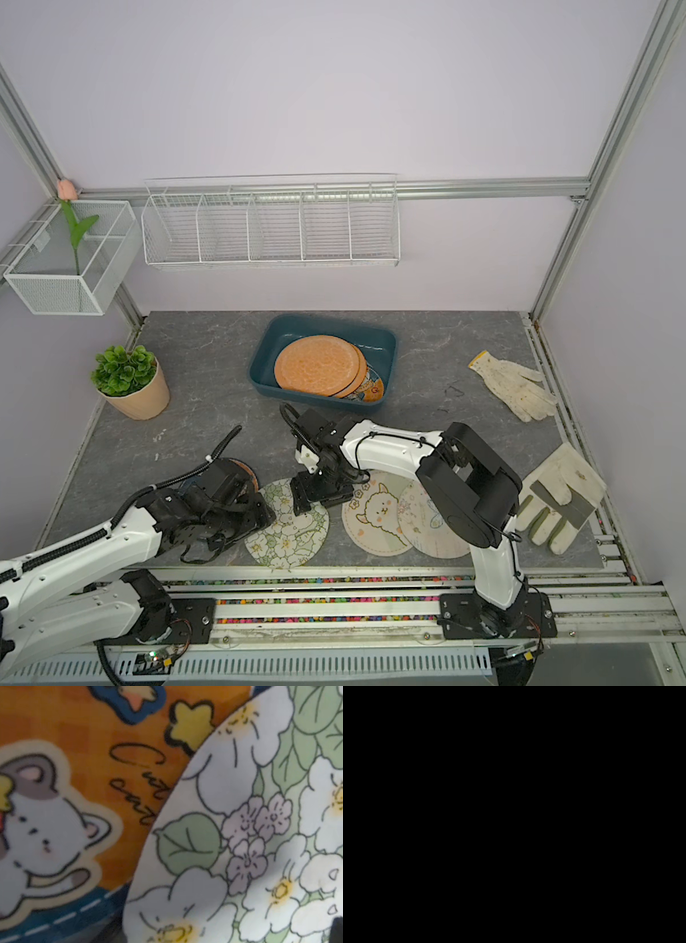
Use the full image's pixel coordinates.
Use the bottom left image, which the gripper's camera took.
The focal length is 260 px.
* **camera range to the blue-and-orange cat coaster @ 4,716:** 0.070 m
* **the flower coaster @ 289,814 / the blue-and-orange cat coaster @ 4,716 distance:** 0.094 m
* **range to the point at 7,810:** 0.080 m
* **the point at 4,908 distance from viewpoint:** 0.091 m
